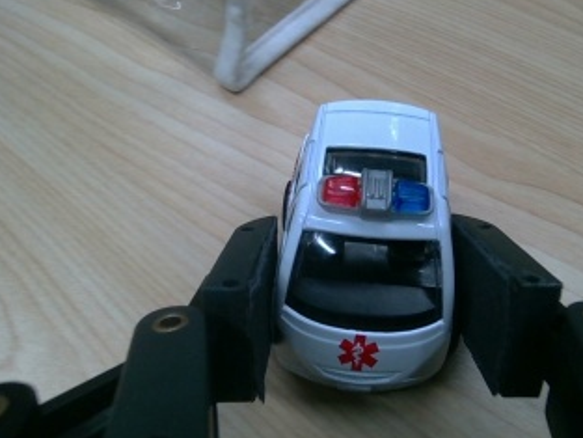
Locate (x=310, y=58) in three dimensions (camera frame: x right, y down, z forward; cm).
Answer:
(0.8, -6.3, 15.8)

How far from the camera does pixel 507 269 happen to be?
6.7 cm

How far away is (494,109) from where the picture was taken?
13.9 cm

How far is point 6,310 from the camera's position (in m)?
0.115

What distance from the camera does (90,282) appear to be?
0.117 meters

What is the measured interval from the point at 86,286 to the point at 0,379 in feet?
0.091

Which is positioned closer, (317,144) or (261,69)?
(317,144)

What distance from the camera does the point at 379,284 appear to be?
0.250 ft

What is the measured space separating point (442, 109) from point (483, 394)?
9.5 centimetres

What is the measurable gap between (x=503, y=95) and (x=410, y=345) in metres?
0.113

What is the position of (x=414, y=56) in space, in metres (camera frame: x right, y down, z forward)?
(0.048, -0.064, 0.155)

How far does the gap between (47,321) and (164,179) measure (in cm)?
5.0

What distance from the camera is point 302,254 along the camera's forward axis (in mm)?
79

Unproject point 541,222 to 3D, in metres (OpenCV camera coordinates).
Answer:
(0.076, 0.001, 0.116)

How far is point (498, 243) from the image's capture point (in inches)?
3.02

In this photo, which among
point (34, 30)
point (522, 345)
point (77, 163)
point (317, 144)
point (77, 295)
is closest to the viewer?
point (522, 345)

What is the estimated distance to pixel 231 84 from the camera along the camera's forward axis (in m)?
0.146

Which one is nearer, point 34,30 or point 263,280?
point 263,280

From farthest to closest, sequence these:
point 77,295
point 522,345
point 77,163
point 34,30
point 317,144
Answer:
point 34,30 → point 77,163 → point 77,295 → point 317,144 → point 522,345

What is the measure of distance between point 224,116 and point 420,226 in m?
0.092

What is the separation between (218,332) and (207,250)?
52mm

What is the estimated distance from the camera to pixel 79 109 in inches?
5.96

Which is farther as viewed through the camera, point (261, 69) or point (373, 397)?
point (261, 69)
